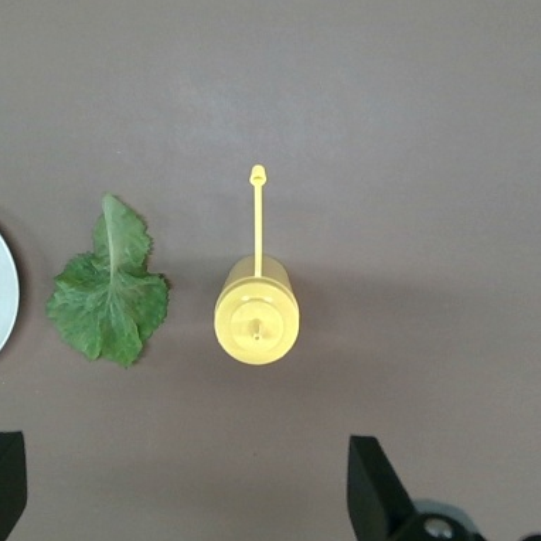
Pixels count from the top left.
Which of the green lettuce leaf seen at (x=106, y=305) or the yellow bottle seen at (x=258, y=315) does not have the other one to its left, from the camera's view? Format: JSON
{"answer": "the green lettuce leaf"}
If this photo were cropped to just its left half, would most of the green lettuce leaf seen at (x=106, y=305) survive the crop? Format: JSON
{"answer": "yes"}
